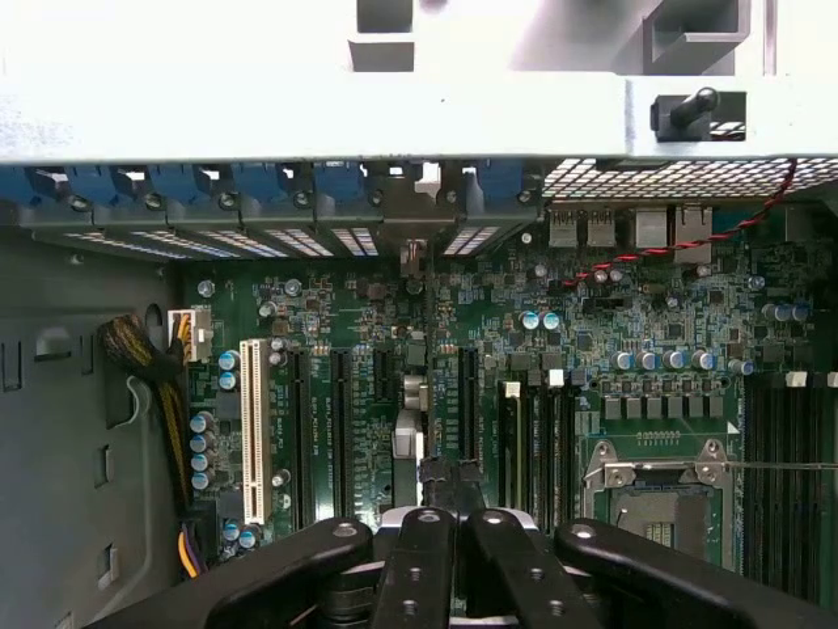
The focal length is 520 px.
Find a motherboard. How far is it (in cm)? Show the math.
Position in the image: (616, 396)
Edge pixels: (188, 382), (827, 422)
Size in the image = √((827 − 188)² + (422 − 382)²) = 640 px
Physical size ≈ 31.7 cm
Depth = focal length × physical size ÷ size in the image = 520 × 31.7 ÷ 640 = 25.8 cm
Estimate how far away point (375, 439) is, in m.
0.25
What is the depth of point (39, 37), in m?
0.26
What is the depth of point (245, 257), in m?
0.24
